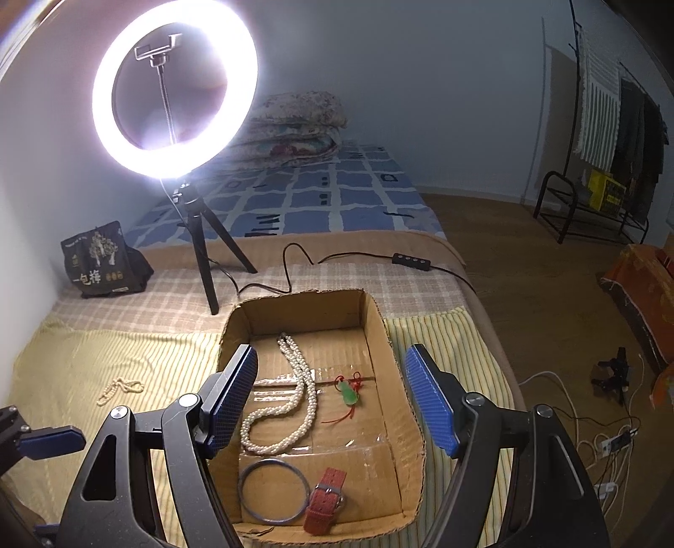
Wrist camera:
Work out how far pixel column 234, row 267 is from the camera's viewpoint. (Unit: inches)

18.6 in

Quick sanity check: pixel column 456, row 176 more than 30 in out from the camera? (Y/N)

Y

Give me the range from the camera to pixel column 448, row 178. (Unit: inches)

59.3 in

Work out whether pixel column 274, row 299 or pixel column 400, row 424 is the more distant one.

pixel column 274, row 299

Is pixel column 530, row 385 nearer than 34 in to the camera or not? (Y/N)

Y

Camera-to-pixel column 512, row 418 range? (Unit: inches)

2.4 in

